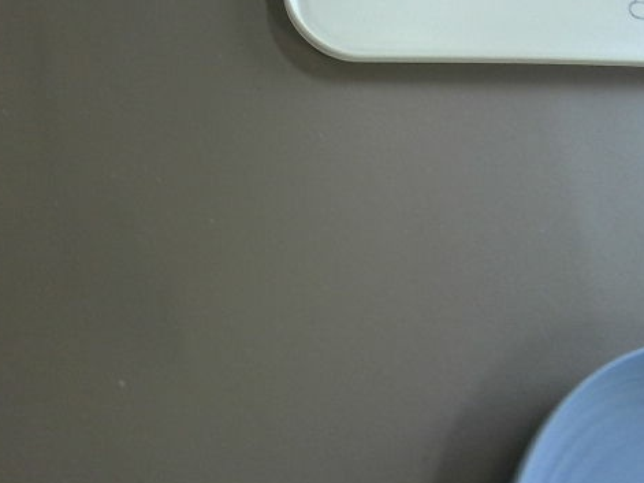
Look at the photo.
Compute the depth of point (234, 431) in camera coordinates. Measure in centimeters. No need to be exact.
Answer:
26
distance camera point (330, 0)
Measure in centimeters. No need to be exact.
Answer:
30
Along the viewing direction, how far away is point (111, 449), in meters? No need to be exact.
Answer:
0.25
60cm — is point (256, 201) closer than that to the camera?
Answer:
yes
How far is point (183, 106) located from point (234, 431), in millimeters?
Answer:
140
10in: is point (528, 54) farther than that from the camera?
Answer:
yes
